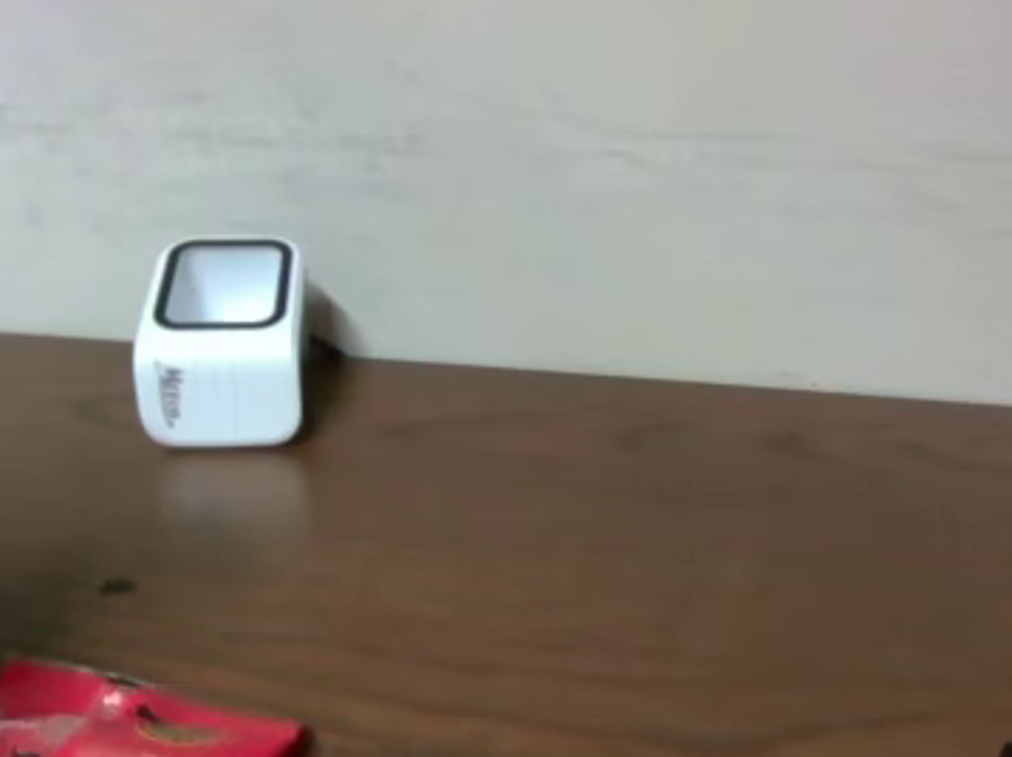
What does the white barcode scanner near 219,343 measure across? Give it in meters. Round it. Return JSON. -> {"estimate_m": 0.09}
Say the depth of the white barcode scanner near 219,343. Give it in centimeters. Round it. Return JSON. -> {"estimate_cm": 48}
